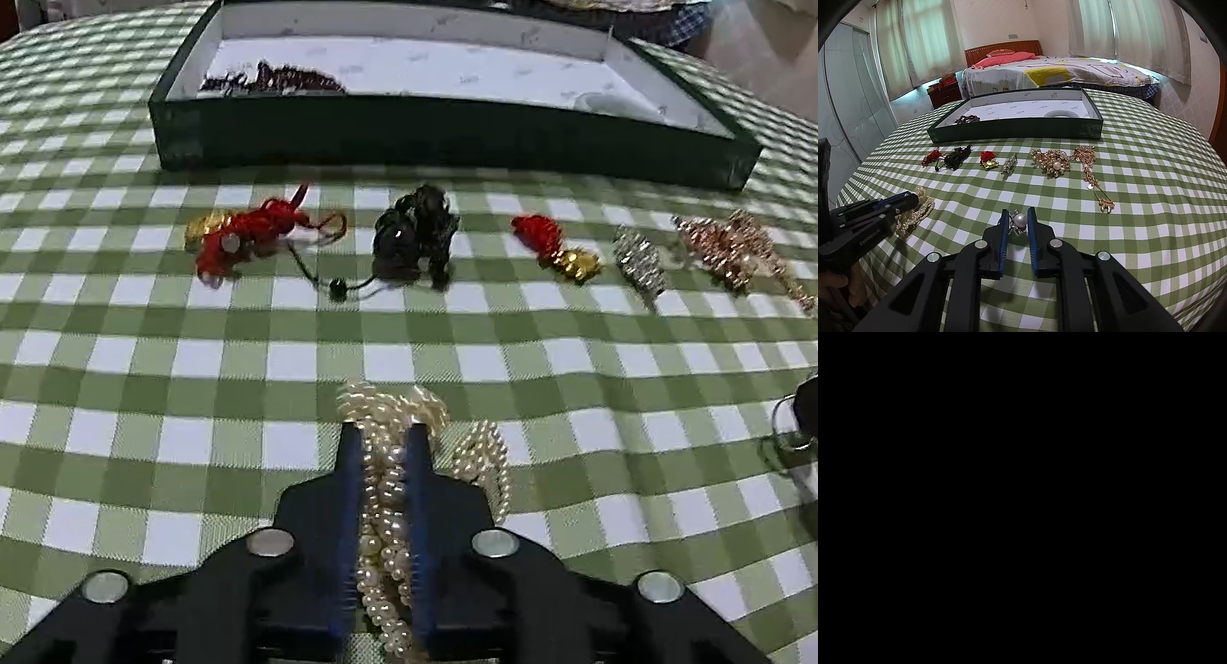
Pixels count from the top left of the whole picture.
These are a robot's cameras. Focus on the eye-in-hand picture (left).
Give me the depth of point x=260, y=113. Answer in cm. I'd estimate 20.0 cm.
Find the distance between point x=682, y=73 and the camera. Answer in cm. Approximately 43.4 cm.
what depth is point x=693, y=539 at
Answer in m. Estimated at 0.125 m.
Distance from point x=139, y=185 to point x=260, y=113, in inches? 2.5 in
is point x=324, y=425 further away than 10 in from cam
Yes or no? No.
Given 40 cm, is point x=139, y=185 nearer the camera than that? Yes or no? Yes.
